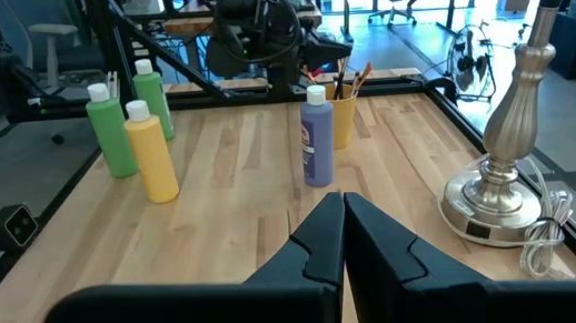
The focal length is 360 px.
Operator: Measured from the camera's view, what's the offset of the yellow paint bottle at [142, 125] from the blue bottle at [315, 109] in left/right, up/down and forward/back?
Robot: 24.0 centimeters left, 2.6 centimeters down and 2.6 centimeters back
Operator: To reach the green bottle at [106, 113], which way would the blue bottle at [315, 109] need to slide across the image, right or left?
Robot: Left
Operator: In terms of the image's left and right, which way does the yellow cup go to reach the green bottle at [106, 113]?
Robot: Left
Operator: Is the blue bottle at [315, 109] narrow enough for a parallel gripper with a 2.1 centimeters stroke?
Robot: No
